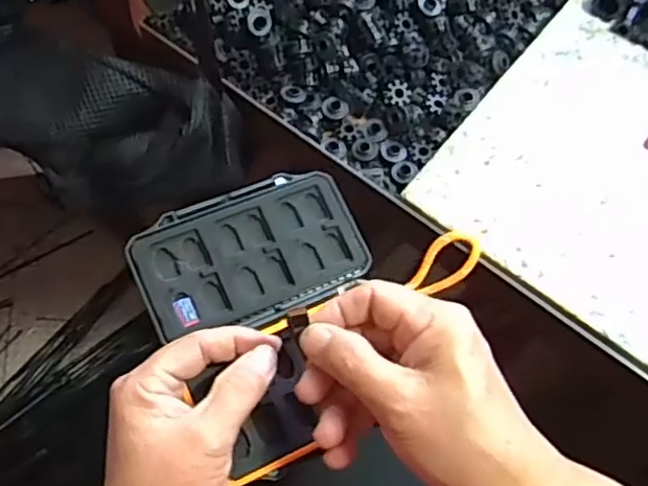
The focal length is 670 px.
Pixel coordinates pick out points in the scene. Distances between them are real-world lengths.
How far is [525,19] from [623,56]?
0.080m

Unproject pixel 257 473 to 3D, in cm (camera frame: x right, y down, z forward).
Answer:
(-3.4, 11.8, 33.8)

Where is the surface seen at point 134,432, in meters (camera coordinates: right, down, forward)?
(-0.086, 0.085, 0.299)

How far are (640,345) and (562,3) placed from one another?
29.1cm

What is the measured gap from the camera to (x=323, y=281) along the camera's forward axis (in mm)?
371

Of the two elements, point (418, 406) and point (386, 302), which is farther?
point (386, 302)

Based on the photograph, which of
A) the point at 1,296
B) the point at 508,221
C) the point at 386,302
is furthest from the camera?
the point at 1,296

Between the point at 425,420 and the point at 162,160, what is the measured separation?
11.01 inches

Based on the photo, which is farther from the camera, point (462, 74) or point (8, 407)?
point (8, 407)

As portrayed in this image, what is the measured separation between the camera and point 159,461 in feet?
0.949

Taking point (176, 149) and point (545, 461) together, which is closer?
point (545, 461)

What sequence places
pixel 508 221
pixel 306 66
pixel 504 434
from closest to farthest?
pixel 504 434 → pixel 508 221 → pixel 306 66

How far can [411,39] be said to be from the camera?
1.638 feet

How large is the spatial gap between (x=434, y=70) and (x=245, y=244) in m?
0.219

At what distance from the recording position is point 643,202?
0.458 meters

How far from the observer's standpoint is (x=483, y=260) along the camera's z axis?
43.1 centimetres

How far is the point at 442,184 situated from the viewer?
45.5cm

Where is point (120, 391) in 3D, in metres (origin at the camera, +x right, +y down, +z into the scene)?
(-0.095, 0.069, 0.309)

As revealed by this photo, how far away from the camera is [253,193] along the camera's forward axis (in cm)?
38.2

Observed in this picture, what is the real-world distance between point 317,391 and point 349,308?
4.2cm

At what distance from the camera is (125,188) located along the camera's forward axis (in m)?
0.487

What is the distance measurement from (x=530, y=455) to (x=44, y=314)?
109.8 centimetres

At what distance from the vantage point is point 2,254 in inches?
50.55
